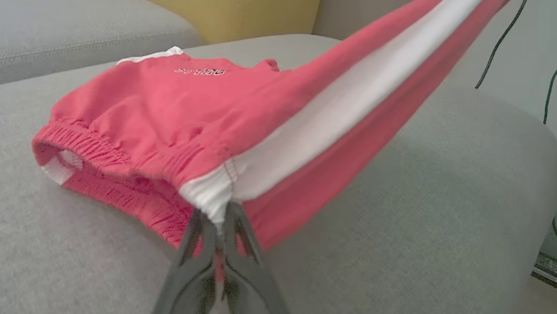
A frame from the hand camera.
Q: Guess how far point (523, 69) is from the lens. [cm]
A: 96.3cm
Q: Guess how far point (363, 119) is from the lens. [cm]
A: 14.3cm
Q: Guess how far point (480, 194) is from the lens. [cm]
A: 34.3cm
Q: Guess how far point (309, 48) is from the lens. [cm]
A: 59.7cm
Q: Guess how far point (316, 237) is from the lens. [cm]
A: 23.5cm
Q: Guess how far point (146, 247) is from the lens. [cm]
A: 18.8cm
Q: Give me the depth of point (99, 37). [cm]
A: 60.1cm
Q: Find the distance between point (316, 237) and point (99, 37). [cm]
A: 58.6cm
